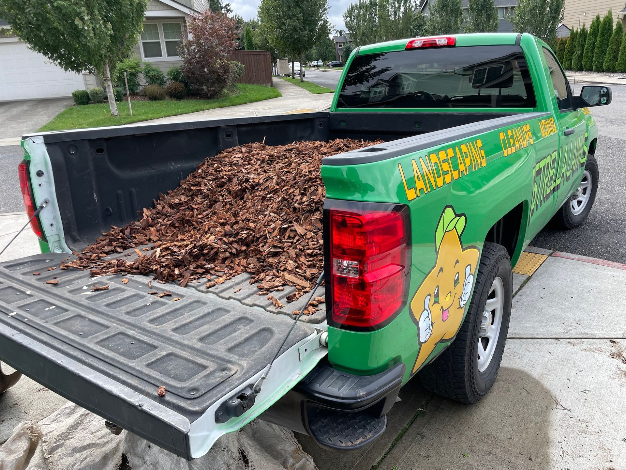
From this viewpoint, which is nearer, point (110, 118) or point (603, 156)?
point (603, 156)

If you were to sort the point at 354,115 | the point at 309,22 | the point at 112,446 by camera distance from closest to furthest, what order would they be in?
the point at 112,446
the point at 354,115
the point at 309,22

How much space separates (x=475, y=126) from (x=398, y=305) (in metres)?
1.21

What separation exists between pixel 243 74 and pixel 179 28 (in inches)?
156

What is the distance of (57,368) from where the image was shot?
6.06ft

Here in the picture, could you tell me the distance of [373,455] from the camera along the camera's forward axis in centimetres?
262

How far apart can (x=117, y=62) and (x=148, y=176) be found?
15.2m

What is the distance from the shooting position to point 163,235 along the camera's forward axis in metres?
3.28

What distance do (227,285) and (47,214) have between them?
48.7 inches

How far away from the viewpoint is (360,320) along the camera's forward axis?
1.82 metres

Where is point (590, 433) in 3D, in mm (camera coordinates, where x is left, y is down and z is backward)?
(-1562, 1116, -2715)

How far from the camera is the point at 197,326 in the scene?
2100mm

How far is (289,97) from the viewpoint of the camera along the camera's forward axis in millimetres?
21906

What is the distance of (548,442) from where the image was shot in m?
2.65

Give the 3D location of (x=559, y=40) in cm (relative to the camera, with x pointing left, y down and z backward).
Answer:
(-1684, -1324, -3291)

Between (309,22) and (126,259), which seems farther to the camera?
(309,22)

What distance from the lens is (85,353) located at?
1.90 meters

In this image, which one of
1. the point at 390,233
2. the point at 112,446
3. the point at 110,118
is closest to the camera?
the point at 390,233

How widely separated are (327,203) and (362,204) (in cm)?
13

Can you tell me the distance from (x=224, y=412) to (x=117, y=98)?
21.3m

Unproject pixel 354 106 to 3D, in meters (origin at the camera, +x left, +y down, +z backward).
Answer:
(-0.41, -1.27, -4.77)

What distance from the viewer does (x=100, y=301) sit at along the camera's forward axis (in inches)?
93.3

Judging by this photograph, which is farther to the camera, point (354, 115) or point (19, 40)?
point (19, 40)
